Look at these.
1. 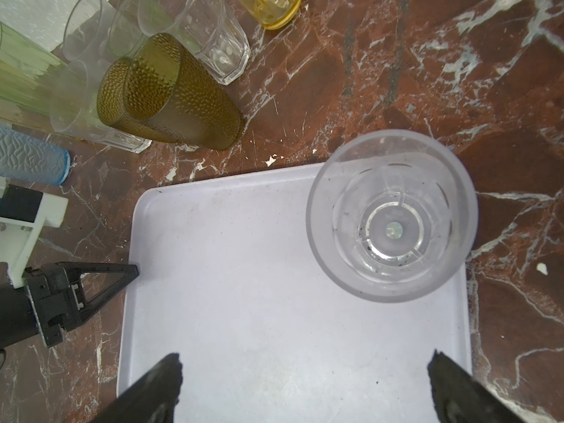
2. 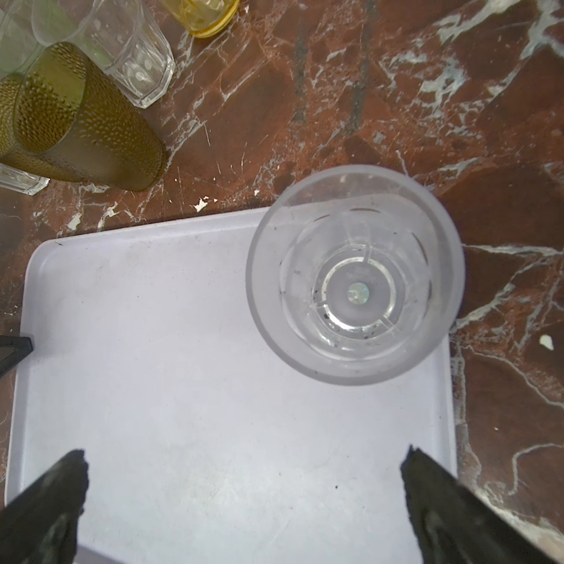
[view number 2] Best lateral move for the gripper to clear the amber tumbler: right.
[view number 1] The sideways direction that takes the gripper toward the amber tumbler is left.
